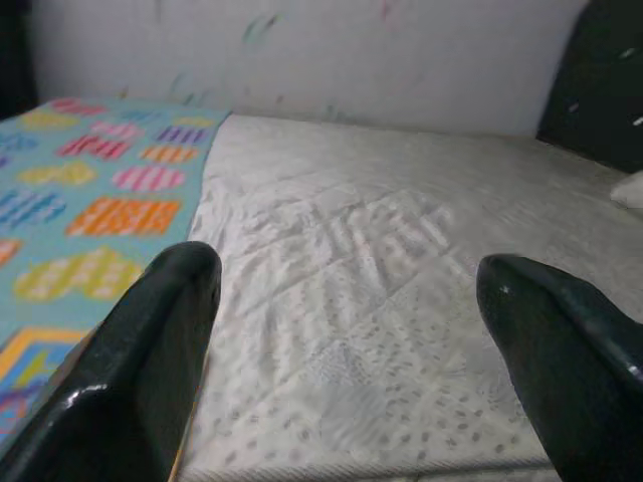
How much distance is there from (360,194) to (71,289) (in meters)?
0.527

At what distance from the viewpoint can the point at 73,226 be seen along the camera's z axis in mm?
571

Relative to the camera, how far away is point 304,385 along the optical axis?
1.159ft

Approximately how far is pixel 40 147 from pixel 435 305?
84.7 centimetres

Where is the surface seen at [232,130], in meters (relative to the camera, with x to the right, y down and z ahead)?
(-0.266, -0.327, 1.182)

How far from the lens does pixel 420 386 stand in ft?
1.202

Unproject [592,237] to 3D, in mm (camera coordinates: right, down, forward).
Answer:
(493, -10, 748)

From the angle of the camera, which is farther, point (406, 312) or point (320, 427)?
point (406, 312)

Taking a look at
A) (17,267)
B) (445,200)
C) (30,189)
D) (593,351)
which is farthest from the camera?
(445,200)

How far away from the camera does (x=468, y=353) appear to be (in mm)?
413

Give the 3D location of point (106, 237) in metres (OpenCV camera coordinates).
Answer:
(-0.295, -0.007, 0.552)

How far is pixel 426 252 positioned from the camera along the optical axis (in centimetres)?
61.0

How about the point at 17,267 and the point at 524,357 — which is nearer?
the point at 524,357

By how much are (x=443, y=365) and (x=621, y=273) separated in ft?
1.367

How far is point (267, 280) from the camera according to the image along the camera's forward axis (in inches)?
19.59

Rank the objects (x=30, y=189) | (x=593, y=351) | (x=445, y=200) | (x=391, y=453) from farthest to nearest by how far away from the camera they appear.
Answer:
(x=445, y=200), (x=30, y=189), (x=391, y=453), (x=593, y=351)

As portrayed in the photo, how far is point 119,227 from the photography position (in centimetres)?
58.3

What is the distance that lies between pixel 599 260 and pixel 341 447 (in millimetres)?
571

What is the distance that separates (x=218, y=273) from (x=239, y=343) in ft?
1.013

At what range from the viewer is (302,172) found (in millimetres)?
902

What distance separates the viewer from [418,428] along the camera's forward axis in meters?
0.326

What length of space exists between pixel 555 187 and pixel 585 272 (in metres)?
0.517

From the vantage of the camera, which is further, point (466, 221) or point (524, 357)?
point (466, 221)
